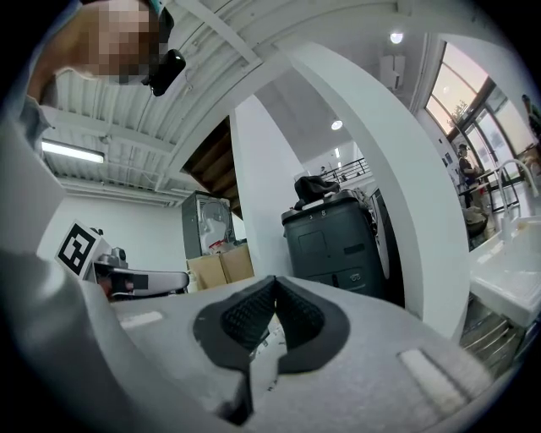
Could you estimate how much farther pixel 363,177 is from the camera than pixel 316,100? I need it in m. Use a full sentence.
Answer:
Behind pixel 316,100, at a greater camera distance, sits pixel 363,177, by 1.02 metres.
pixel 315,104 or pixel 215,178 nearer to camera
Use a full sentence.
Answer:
Measured from the camera, the closer of pixel 315,104 and pixel 215,178 is pixel 215,178.
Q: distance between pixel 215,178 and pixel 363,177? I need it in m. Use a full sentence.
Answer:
The distance of pixel 215,178 from pixel 363,177 is about 5.87 metres.
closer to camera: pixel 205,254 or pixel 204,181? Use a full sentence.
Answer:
Of pixel 204,181 and pixel 205,254, the one nearer the lens is pixel 205,254.
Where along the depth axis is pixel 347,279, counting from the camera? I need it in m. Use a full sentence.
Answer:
The distance between the camera and pixel 347,279 comes out to 0.61 metres.
